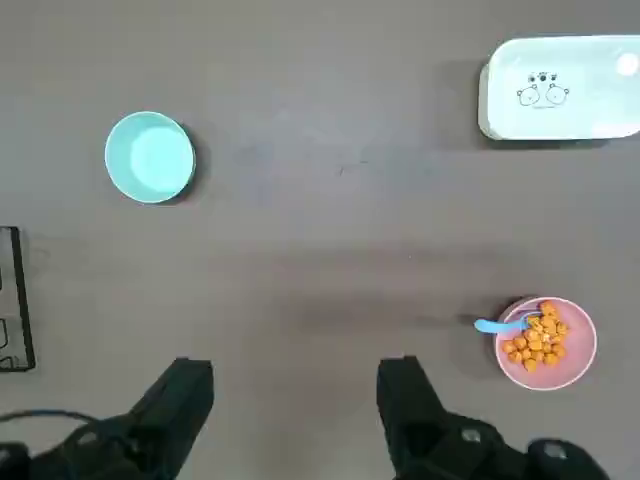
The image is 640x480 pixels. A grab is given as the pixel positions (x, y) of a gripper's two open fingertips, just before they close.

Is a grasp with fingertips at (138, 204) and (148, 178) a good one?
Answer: Yes

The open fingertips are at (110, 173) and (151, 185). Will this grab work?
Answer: No

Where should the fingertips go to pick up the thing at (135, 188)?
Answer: [[158, 133], [160, 107]]

